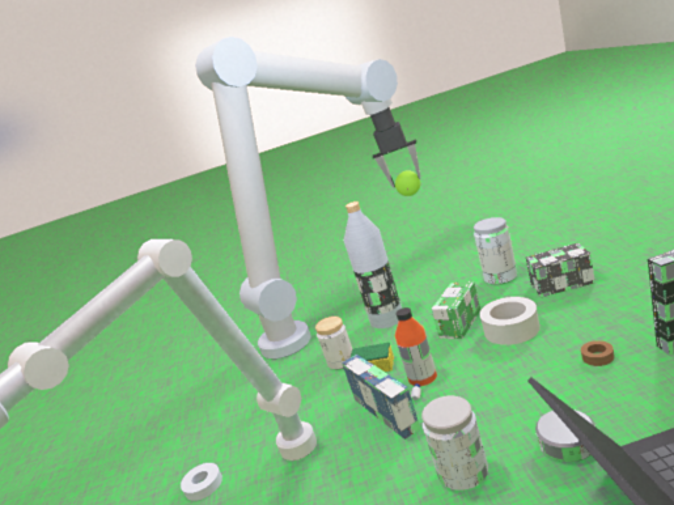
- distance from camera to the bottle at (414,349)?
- 104cm
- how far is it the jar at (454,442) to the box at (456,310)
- 43cm
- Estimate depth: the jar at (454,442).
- 77cm
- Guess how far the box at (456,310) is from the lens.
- 116cm
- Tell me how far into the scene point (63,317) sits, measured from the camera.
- 224cm
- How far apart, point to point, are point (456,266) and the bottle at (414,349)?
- 56cm
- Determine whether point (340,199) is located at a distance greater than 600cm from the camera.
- no
